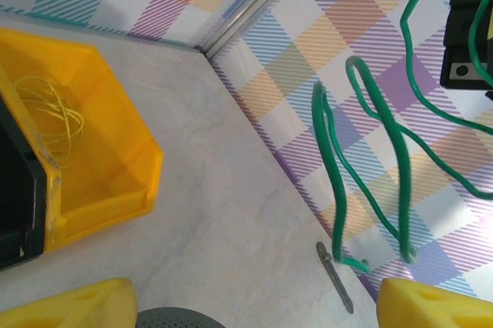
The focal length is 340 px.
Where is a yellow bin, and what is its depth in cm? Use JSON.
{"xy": [104, 186], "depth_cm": 36.1}
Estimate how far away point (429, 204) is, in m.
0.709
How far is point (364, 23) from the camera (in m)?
0.696
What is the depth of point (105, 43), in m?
0.514
